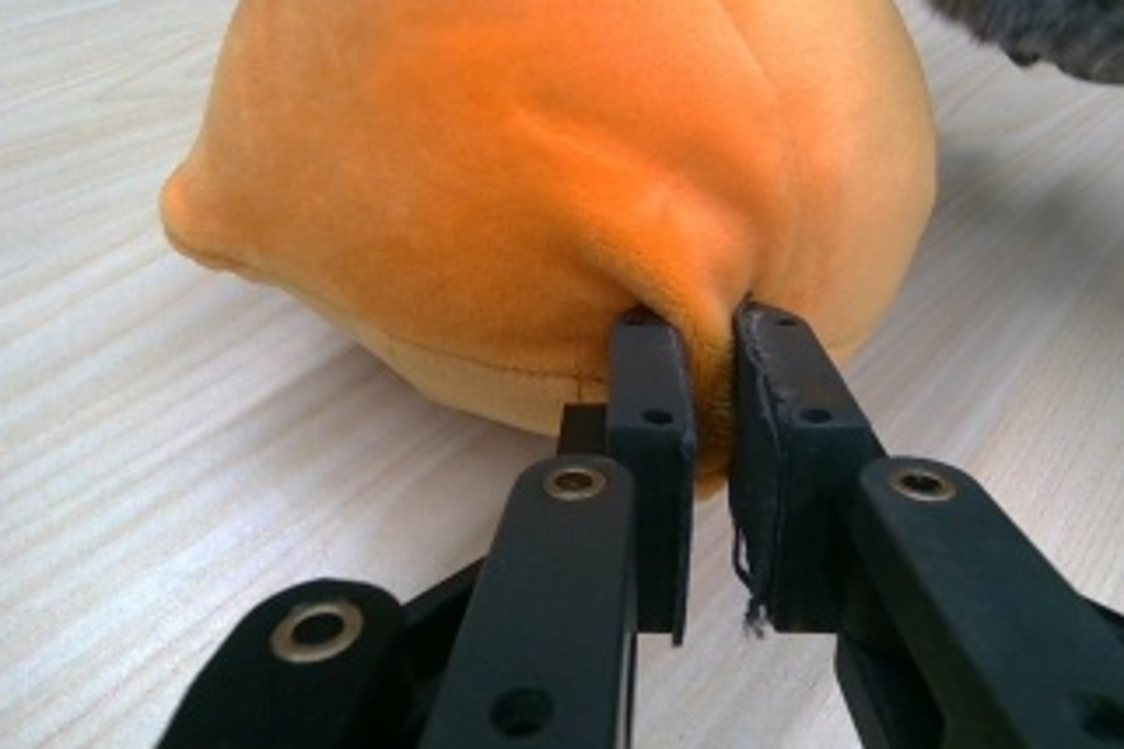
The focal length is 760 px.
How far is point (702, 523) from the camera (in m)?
0.163
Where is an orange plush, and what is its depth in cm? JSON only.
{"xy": [569, 113], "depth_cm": 9.4}
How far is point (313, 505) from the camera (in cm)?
15.2
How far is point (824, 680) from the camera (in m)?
0.145
